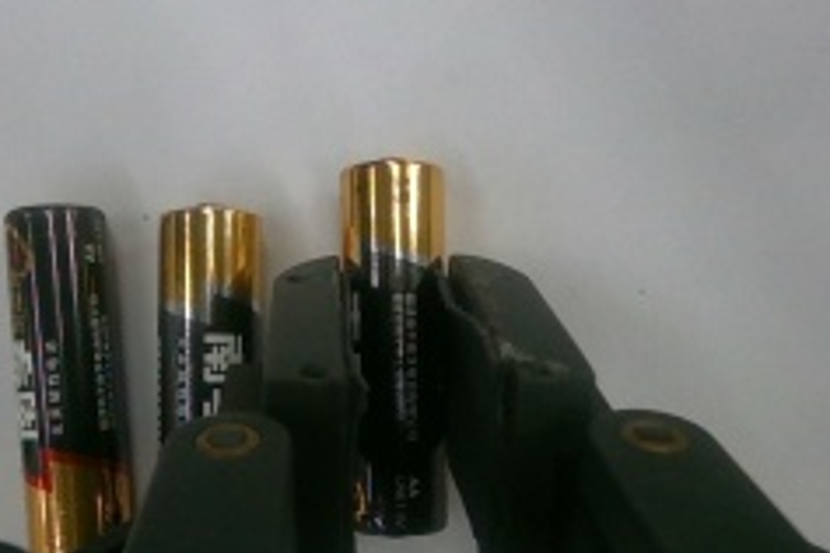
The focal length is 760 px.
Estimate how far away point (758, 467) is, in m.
0.105
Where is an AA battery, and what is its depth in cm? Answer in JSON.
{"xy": [68, 365], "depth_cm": 10.5}
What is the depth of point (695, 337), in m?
0.106
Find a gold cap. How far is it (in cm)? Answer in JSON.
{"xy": [386, 187], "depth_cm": 9.2}
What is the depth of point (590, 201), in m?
0.109
